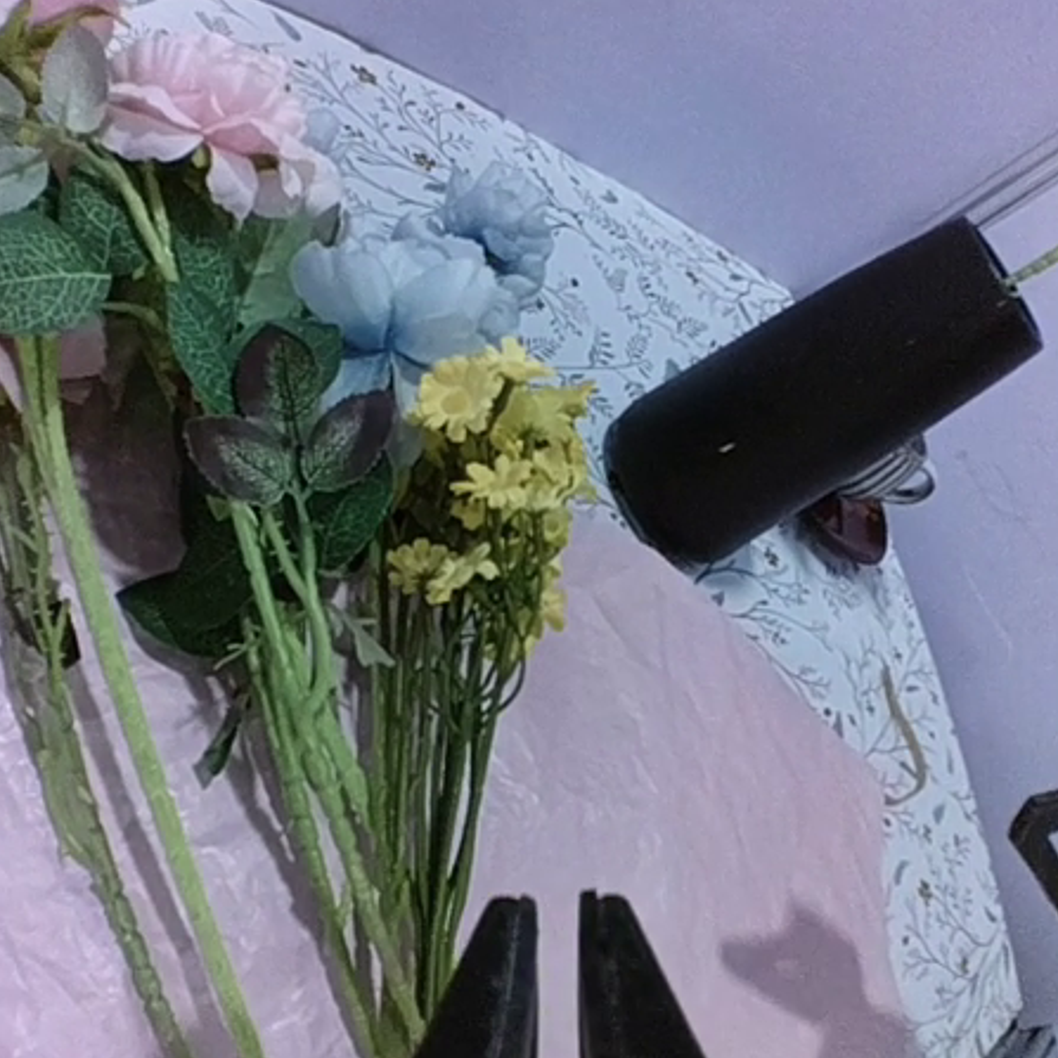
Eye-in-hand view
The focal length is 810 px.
The real-world width of the black vase is close to 8.0 centimeters.
The distance from the camera to the black vase is 36.3 centimeters.
The direct distance between the green stem at 67,498 and the black vase at 744,439 works out to 28.3 centimeters.
